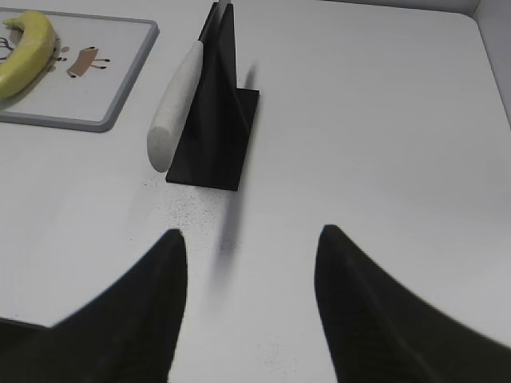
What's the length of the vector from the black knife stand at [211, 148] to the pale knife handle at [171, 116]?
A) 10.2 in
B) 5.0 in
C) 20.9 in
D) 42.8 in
B
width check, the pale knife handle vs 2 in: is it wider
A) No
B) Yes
A
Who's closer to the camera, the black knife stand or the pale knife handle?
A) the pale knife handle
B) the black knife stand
A
